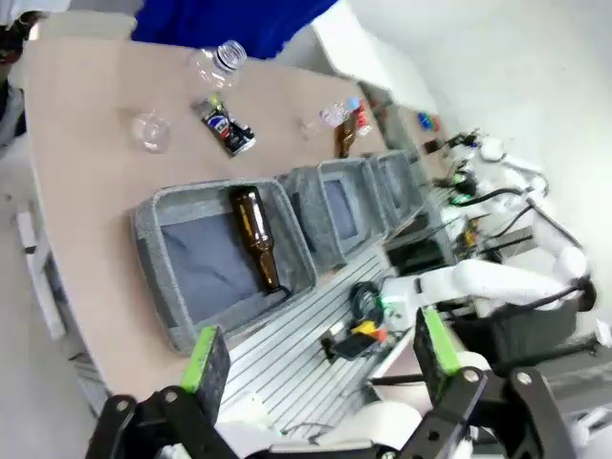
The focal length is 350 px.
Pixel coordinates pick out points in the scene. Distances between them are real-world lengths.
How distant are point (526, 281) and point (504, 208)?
1.153 feet

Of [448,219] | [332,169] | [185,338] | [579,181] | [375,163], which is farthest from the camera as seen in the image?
[579,181]

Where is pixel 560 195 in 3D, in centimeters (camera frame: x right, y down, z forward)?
(269.3, -41.3, 296.8)

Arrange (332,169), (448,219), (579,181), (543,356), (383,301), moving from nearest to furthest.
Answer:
(543,356), (332,169), (383,301), (448,219), (579,181)

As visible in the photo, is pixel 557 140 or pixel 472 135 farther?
pixel 557 140

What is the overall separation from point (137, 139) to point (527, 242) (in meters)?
2.880

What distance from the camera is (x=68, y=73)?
0.425 m

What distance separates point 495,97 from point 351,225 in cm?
321.3

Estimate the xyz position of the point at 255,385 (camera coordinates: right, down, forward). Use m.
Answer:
(-0.111, 0.334, 0.713)

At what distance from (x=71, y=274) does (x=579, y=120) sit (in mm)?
4008

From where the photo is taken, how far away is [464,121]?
340.2cm

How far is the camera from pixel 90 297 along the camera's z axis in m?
0.393

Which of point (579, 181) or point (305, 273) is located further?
point (579, 181)

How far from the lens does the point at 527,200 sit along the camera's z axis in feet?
3.353

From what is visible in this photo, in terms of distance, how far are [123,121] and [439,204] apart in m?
2.048

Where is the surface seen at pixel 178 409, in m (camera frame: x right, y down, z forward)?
(-0.038, 0.052, 0.089)

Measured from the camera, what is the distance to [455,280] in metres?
1.043

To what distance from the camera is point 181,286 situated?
19.75 inches

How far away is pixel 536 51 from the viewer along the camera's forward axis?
265.3 cm

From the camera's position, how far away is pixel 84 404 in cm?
85.3

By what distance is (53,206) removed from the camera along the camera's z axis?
37.9cm

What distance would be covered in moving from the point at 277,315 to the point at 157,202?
9.85 inches

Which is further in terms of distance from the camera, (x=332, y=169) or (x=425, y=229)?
(x=425, y=229)
